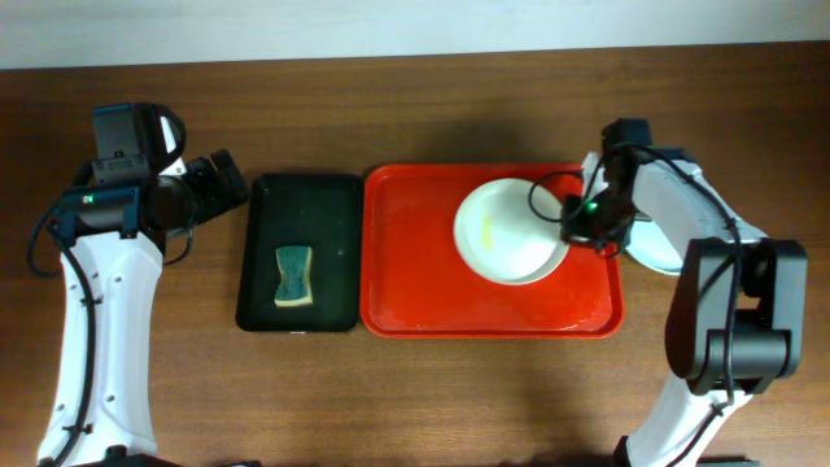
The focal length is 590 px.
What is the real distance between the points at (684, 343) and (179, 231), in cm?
53.7
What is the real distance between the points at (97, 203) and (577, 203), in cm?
62.0
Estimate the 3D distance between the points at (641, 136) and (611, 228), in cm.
13.0
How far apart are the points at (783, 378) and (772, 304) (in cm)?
6.4
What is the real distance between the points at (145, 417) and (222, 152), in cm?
34.1
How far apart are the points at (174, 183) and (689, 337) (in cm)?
51.8
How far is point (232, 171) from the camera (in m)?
0.688
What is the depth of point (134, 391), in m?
0.436
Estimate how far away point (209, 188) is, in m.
0.670
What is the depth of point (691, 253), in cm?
51.0
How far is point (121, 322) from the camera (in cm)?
44.3
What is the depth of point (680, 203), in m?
0.591
